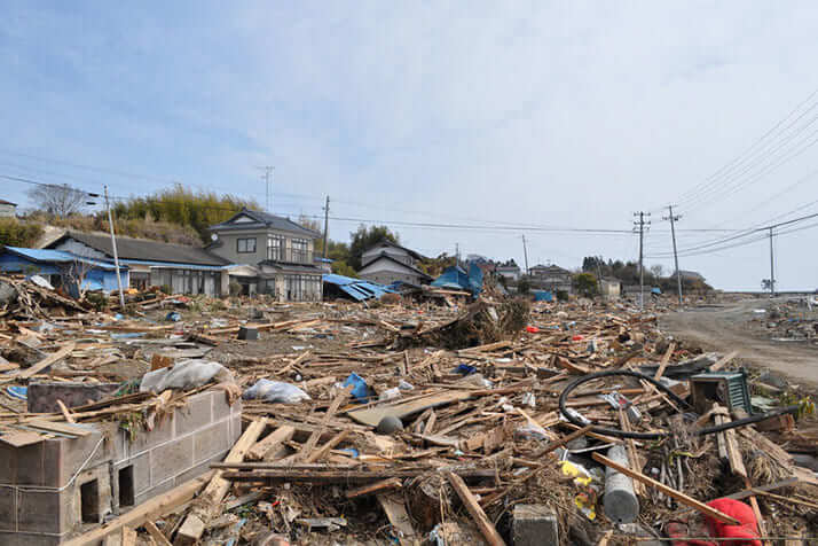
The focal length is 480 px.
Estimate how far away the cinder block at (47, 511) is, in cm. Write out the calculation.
Endpoints: (17, 510), (69, 510)
Physical size ≈ 35.5 cm
Apparent size = 69 − 17 = 52 px
Distance from the camera = focal length × physical size ÷ apparent size = 480 × 35.5 ÷ 52 = 327.7 cm
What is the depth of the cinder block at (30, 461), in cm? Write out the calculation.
Endpoints: (33, 442), (33, 486)
Physical size ≈ 29.9 cm
Apparent size = 486 − 442 = 44 px
Distance from the camera = focal length × physical size ÷ apparent size = 480 × 29.9 ÷ 44 = 326.2 cm
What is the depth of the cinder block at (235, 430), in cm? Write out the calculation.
Endpoints: (238, 412), (233, 444)
Physical size ≈ 34.4 cm
Apparent size = √((238 − 233)² + (444 − 412)²) = 32 px
Distance from the camera = focal length × physical size ÷ apparent size = 480 × 34.4 ÷ 32 = 516.0 cm
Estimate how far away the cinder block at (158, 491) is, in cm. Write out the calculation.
Endpoints: (138, 502), (177, 481)
Physical size ≈ 37.2 cm
Apparent size = √((177 − 138)² + (502 − 481)²) = 44 px
Distance from the camera = focal length × physical size ÷ apparent size = 480 × 37.2 ÷ 44 = 405.8 cm
